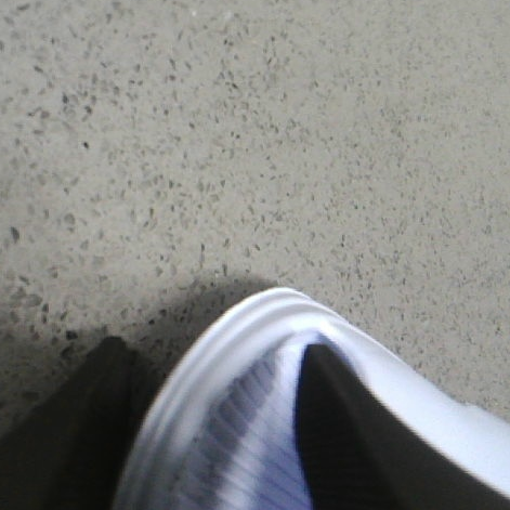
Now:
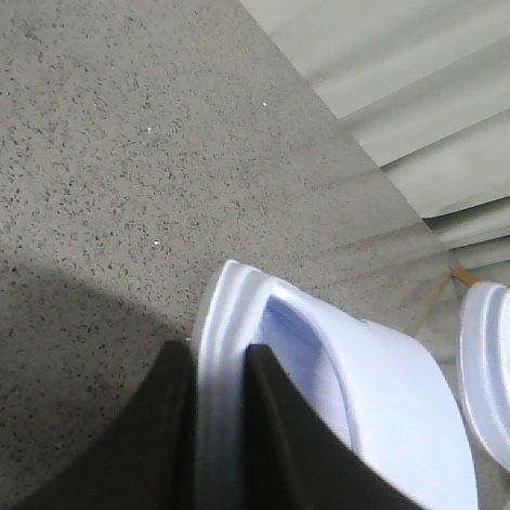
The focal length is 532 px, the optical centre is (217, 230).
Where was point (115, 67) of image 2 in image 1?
[467, 176]
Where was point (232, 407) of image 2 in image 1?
moved
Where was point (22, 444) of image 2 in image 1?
out of view
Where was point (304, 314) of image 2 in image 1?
moved
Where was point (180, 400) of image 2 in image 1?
on the gripper
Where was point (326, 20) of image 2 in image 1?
out of view
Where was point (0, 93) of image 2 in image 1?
[357, 207]
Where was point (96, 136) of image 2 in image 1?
[435, 270]
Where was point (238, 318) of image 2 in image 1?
moved
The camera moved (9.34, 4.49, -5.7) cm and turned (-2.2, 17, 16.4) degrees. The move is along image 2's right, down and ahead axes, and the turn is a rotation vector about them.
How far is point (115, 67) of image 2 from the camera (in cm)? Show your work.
In image 1: (467, 176)
Lens distortion: small
Corrected for the turn = (467, 176) rotated by (2.2, -17, -16.4) degrees = (271, 119)
Shift in x = 271 - 115 = 156 px
Pixels from centre = 271 - 217 = 54 px
Depth = (focal length * move right - pixels from centre * move ahead) / shift = (532 * 9.34 - 54 * (-5.7)) / 156 = (4968.88 - (-307.8)) / 156 = 5276.68 / 156 = 33.8 cm
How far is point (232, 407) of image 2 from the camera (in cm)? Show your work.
In image 1: it moved, so can't triangulate
Depth by eye ~ 10.0 cm
